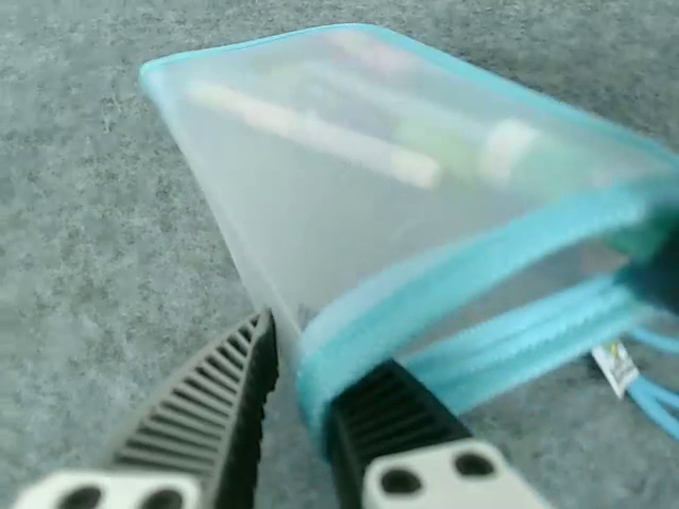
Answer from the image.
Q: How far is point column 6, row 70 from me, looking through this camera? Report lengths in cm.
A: 26.0 centimeters
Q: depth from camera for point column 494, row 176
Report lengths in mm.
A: 186 millimeters
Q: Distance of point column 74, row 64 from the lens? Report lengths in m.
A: 0.262 meters
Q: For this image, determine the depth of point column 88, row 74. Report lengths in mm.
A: 258 millimeters
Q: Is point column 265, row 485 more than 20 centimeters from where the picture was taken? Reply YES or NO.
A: NO
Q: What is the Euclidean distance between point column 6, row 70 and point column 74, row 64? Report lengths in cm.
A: 3.7 centimeters
